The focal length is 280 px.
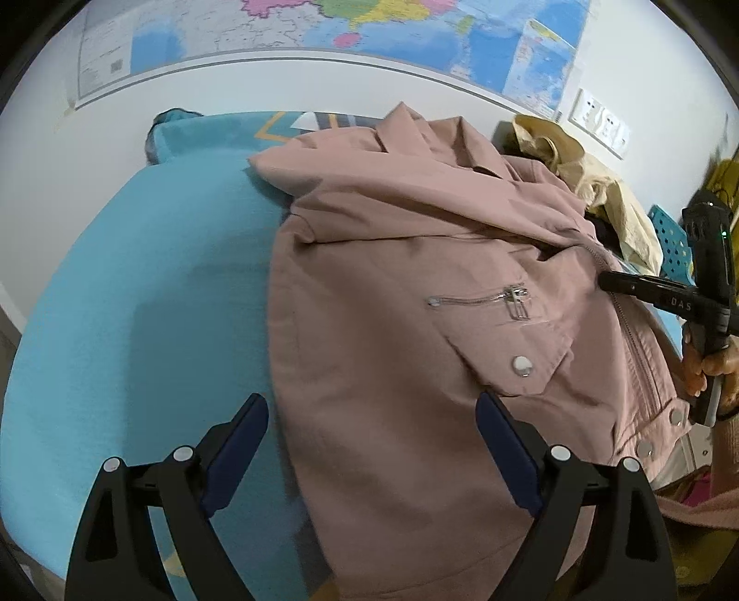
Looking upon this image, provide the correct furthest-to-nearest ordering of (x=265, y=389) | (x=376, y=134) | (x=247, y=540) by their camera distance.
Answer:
(x=376, y=134) → (x=265, y=389) → (x=247, y=540)

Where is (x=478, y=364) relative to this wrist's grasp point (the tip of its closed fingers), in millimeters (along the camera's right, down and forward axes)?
(58, -8, 10)

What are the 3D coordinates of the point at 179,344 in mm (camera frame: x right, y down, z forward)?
(-106, 17, 133)

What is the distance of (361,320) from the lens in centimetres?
15.3

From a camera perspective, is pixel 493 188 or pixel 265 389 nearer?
pixel 265 389

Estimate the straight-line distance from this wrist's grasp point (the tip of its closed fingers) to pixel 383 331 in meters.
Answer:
0.032

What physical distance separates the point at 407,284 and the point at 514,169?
1.080 ft

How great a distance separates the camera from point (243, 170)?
10.95 inches

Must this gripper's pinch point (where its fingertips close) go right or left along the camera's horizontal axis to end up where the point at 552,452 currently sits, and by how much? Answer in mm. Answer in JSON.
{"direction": "right", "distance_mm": 54}

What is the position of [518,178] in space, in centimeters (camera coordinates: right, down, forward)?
(21.9, -19.8, 33.9)

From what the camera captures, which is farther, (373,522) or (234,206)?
(234,206)

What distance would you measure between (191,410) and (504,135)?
59.2cm

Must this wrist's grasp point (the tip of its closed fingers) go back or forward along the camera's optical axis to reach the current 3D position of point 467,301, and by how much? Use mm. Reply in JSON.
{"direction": "forward", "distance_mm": 39}

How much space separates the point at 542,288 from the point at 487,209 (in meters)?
0.080

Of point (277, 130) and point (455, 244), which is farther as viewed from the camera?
point (277, 130)

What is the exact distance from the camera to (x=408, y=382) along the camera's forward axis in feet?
0.430

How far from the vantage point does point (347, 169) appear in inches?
8.19

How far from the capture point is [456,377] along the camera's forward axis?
0.134 meters

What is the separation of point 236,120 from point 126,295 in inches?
13.18

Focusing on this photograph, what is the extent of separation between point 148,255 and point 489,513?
0.275 metres

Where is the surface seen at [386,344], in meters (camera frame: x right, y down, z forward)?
(0.009, 0.016, 0.143)

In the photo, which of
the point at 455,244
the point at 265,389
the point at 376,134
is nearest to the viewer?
the point at 265,389

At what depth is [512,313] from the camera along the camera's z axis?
0.551 ft

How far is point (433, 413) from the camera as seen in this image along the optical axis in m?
0.122

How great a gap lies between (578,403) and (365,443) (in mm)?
134

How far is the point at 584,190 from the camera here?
0.334 m

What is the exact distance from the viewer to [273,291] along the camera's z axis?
0.157m
